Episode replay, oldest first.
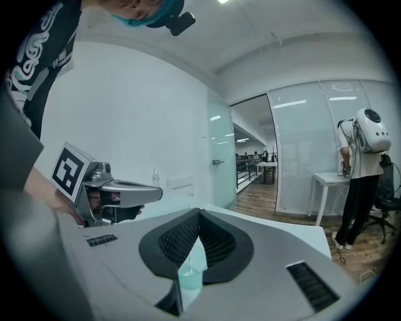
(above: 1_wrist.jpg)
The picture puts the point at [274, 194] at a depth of 2.00 m.
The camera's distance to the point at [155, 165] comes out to 0.89 m.
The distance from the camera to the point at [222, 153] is 1.59 m.
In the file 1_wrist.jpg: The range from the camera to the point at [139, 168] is 0.78 m.
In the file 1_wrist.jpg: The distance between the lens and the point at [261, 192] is 2.33 m.
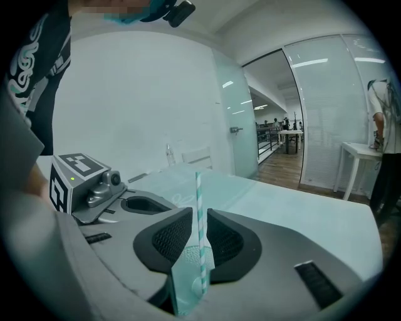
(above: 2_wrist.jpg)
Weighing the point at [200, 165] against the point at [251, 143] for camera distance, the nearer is the point at [200, 165].
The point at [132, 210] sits 0.09 m from the camera.
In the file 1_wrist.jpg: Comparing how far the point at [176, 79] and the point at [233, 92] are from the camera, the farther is the point at [233, 92].
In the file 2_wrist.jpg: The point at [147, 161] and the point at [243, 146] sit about 1.30 m from each other.
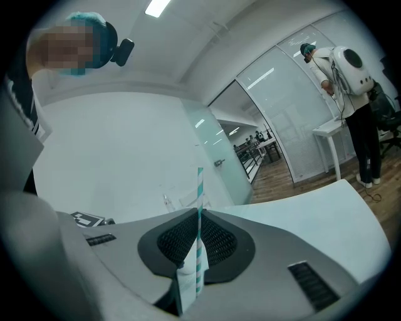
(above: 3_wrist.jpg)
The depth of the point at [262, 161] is 3.48 m.
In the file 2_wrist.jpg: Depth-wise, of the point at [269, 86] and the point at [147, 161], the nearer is the point at [147, 161].
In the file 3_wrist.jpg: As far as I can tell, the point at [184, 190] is 1.02 m from the camera.
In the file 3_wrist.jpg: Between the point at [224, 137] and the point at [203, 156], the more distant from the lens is the point at [224, 137].
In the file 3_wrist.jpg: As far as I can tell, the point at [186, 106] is 1.56 m from the camera.
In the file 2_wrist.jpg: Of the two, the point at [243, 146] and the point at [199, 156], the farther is the point at [243, 146].
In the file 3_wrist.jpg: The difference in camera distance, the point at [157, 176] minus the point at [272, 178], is -1.00 m.
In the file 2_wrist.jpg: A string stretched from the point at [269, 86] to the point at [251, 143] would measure 2.62 m.
